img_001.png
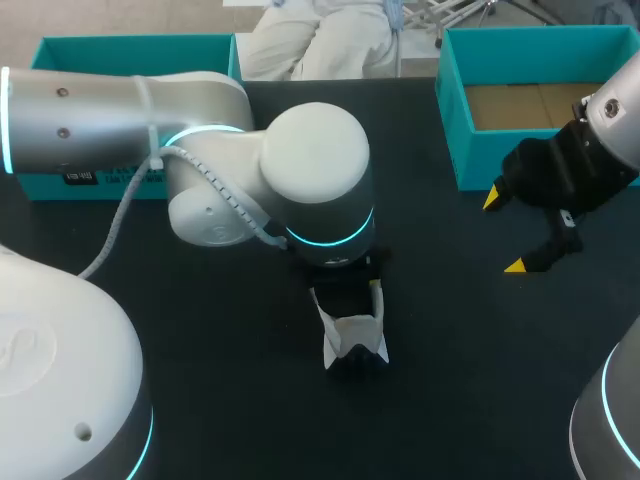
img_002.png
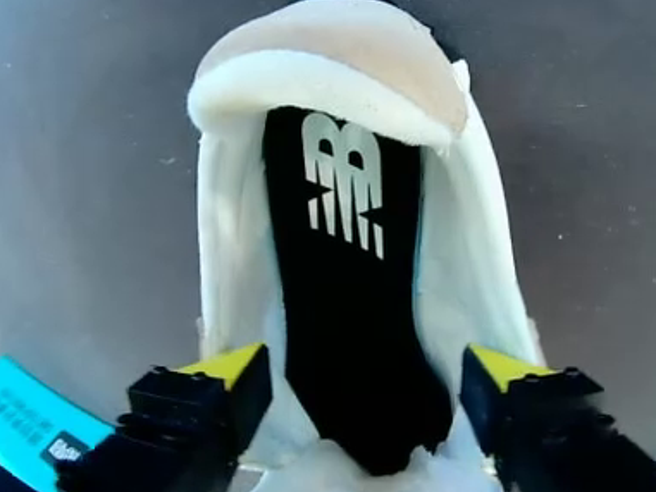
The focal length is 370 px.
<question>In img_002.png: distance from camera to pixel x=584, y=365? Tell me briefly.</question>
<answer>It's roughly 182 millimeters from the lens.</answer>
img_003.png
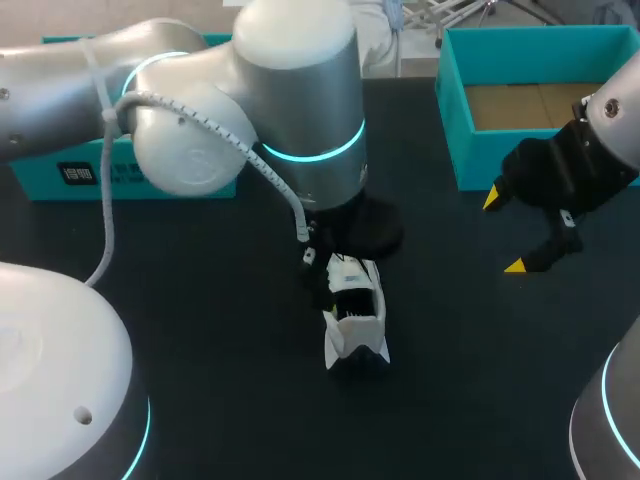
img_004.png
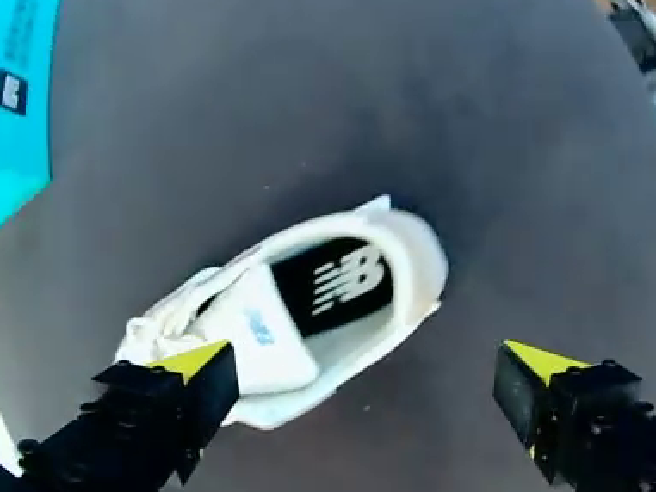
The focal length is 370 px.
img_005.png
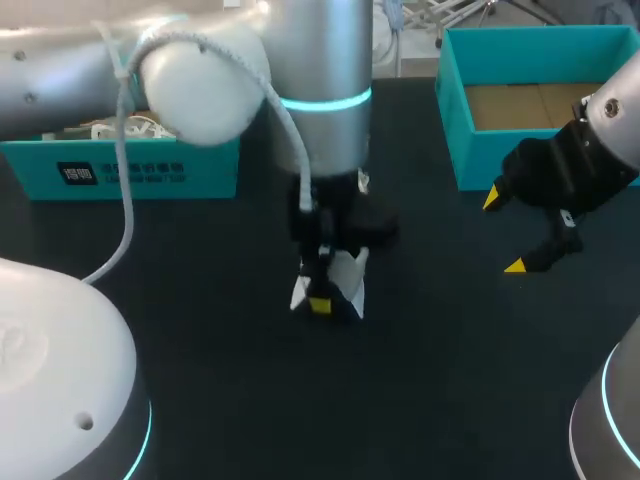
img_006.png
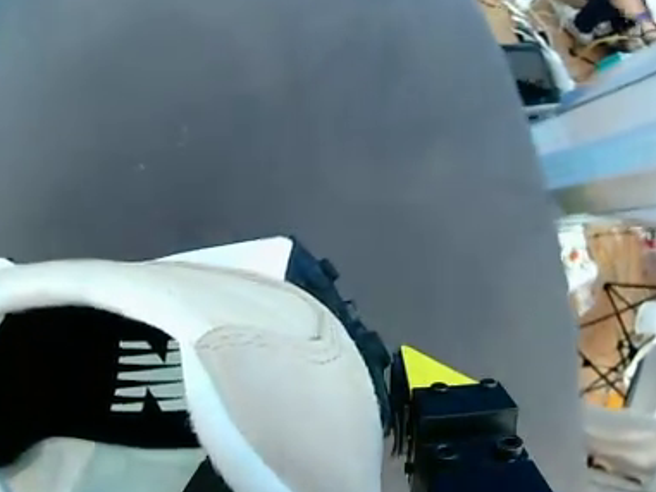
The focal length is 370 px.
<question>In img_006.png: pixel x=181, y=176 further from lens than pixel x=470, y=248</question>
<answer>no</answer>
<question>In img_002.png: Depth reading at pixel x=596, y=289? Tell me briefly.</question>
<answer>Its depth is about 165 millimeters.</answer>
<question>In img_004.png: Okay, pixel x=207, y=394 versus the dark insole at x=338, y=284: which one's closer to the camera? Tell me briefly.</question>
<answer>Pixel x=207, y=394.</answer>
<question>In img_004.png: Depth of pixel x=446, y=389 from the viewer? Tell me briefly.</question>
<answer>Roughly 267 millimeters.</answer>
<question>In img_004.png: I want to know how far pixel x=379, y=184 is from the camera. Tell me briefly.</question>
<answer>It's roughly 278 millimeters from the lens.</answer>
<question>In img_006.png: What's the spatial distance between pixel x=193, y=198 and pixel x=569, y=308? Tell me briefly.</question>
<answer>Best guess: 414 millimeters.</answer>
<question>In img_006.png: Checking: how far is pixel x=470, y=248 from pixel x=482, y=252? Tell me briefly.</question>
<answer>My estimate is 15 millimeters.</answer>
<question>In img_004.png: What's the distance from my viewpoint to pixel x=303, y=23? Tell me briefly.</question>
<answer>Estimated at 291 millimeters.</answer>
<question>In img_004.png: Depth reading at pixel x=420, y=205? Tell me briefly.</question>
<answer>Roughly 273 millimeters from the viewpoint.</answer>
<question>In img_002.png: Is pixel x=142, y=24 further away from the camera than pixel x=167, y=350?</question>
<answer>no</answer>
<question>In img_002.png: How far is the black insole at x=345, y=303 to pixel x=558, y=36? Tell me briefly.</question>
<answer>I'd say 161 millimeters.</answer>
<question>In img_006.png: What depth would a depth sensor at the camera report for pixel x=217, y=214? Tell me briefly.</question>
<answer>Depth: 284 millimeters.</answer>
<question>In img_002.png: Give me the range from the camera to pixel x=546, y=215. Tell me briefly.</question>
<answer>Around 159 millimeters.</answer>
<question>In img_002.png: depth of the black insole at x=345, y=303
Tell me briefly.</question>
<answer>Depth: 154 millimeters.</answer>
